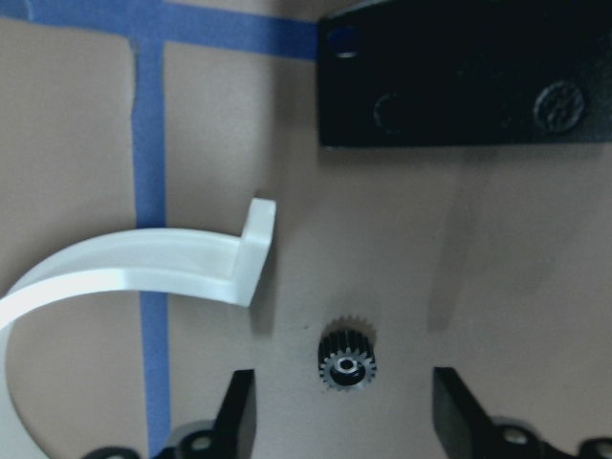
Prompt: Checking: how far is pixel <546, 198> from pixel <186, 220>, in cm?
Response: About 11.9 centimeters

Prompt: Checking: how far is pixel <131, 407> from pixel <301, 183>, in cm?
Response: About 12.1 centimeters

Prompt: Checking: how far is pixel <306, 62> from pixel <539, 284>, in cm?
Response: About 11.3 centimeters

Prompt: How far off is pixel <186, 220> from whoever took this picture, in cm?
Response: About 14.7 centimeters

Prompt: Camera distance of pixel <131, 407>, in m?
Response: About 0.183 meters

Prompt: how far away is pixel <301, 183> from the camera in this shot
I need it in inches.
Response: About 5.6 inches

